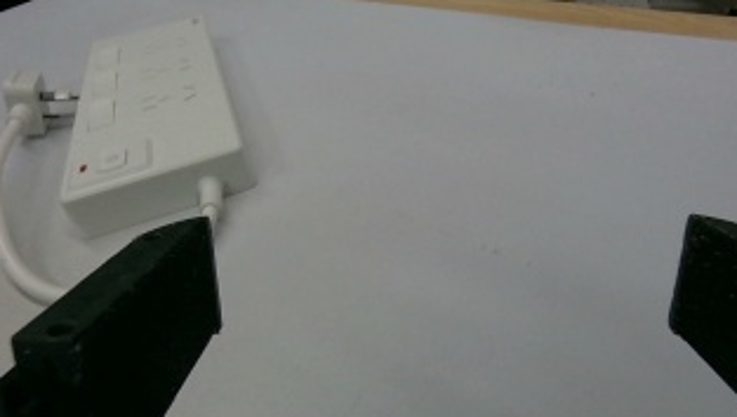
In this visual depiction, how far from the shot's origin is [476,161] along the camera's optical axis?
25.9 cm

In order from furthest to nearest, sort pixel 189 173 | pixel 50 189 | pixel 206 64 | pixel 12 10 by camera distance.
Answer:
1. pixel 12 10
2. pixel 206 64
3. pixel 50 189
4. pixel 189 173

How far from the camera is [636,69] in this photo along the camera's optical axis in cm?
30.6

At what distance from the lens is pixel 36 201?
0.942ft

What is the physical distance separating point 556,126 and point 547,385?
15.7cm

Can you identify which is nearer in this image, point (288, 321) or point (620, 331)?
point (620, 331)

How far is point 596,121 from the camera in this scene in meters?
0.27

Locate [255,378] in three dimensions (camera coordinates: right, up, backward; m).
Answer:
(-0.039, -0.059, -0.182)

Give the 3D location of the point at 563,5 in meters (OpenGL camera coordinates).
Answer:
(0.174, 0.181, -0.442)

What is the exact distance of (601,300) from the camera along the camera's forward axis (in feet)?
0.60

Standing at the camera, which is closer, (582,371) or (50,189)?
(582,371)

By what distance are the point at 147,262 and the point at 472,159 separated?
20.4cm

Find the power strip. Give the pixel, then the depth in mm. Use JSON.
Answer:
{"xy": [151, 126], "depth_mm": 281}

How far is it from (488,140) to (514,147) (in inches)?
0.59

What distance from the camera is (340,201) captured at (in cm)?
25.0

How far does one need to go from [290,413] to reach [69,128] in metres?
0.28

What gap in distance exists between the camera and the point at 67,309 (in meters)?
0.07

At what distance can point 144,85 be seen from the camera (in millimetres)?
323
